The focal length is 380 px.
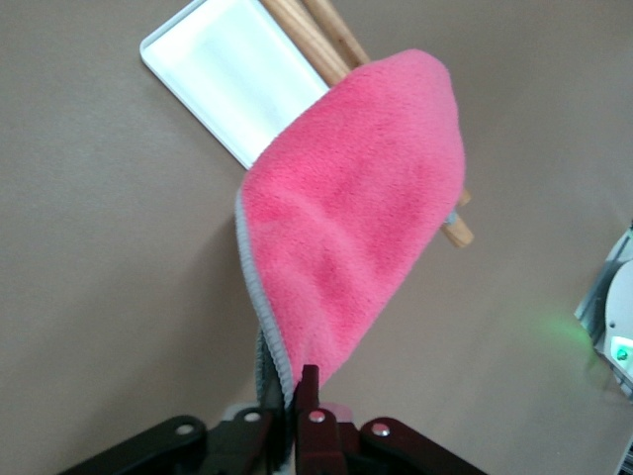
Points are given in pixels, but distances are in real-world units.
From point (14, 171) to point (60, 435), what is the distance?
182mm

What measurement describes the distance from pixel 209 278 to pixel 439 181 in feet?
0.65

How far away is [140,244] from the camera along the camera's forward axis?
282 mm

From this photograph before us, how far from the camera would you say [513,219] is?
0.46m

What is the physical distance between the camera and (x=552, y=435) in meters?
0.52

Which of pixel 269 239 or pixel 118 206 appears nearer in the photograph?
pixel 269 239

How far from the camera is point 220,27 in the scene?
0.982ft

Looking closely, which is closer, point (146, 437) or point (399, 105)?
point (146, 437)

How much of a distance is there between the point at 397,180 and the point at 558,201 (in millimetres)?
423

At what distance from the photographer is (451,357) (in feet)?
1.40

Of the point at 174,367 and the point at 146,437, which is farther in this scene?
the point at 174,367

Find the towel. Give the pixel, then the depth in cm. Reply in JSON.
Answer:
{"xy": [355, 262], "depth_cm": 17.5}

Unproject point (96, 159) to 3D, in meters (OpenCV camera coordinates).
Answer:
(-0.157, -0.058, 0.268)

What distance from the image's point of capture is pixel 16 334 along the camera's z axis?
0.25m

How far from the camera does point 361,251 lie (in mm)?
178

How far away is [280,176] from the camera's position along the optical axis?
0.551 feet

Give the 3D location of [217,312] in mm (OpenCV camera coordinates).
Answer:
(-83, 57, 308)

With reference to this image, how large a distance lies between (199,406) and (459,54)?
0.43 meters
